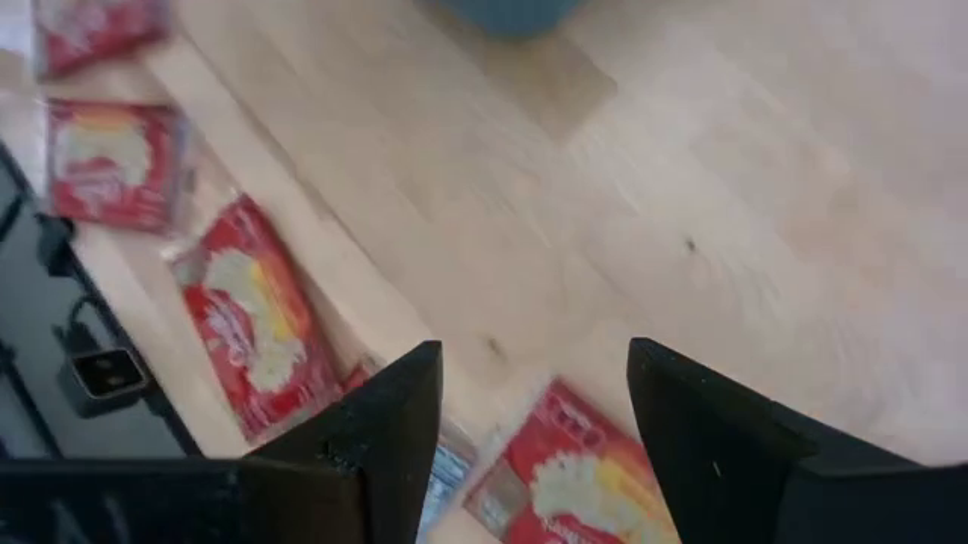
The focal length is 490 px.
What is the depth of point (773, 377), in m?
0.25
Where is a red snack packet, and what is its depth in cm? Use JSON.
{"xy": [566, 490], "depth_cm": 28.0}
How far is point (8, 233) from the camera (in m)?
0.48
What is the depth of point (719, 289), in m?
0.26
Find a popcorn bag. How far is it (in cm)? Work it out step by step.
Position in the image: (115, 142)
Opposite edges: (112, 224), (119, 102)
Size in the image = √((119 − 112)² + (224 − 102)²) = 122 px
Actual size ≈ 10.3 cm
Depth = focal length × actual size / size in the image = 490 × 10.3 / 122 = 41.4 cm
